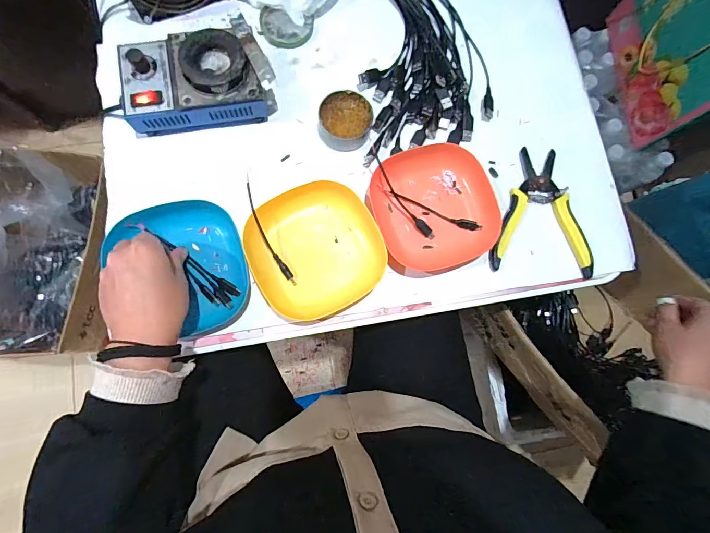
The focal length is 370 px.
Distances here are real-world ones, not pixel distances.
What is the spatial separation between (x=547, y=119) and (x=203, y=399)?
0.539 m

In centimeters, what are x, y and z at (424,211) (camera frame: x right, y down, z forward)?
(8.3, -6.6, 44.2)

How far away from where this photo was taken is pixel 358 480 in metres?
0.262

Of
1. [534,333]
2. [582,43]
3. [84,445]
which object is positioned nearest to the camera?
[84,445]

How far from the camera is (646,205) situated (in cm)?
71.7

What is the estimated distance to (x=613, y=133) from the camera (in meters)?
0.801

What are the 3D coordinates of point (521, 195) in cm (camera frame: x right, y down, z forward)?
(20.0, -8.6, 44.7)

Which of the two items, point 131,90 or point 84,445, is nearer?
point 84,445

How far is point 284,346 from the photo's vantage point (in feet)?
2.942

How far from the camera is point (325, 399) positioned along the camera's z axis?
38.2cm

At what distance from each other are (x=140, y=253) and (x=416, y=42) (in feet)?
1.347

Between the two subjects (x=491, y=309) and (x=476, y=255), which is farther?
(x=491, y=309)

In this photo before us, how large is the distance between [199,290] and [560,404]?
0.538 m

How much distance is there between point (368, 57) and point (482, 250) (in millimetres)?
281

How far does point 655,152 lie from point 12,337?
52.10 inches

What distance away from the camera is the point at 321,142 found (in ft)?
1.481

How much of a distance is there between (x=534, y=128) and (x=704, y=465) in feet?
1.316

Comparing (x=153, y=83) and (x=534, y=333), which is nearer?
(x=153, y=83)

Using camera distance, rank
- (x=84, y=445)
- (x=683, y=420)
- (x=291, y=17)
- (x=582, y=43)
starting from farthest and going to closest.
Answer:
(x=582, y=43) → (x=291, y=17) → (x=683, y=420) → (x=84, y=445)

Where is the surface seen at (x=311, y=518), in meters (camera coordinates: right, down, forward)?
(-0.039, 0.228, 0.335)

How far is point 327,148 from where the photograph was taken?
45.0 cm

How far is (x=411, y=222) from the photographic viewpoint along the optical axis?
0.435 meters

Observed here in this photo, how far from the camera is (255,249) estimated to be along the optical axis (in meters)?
0.398
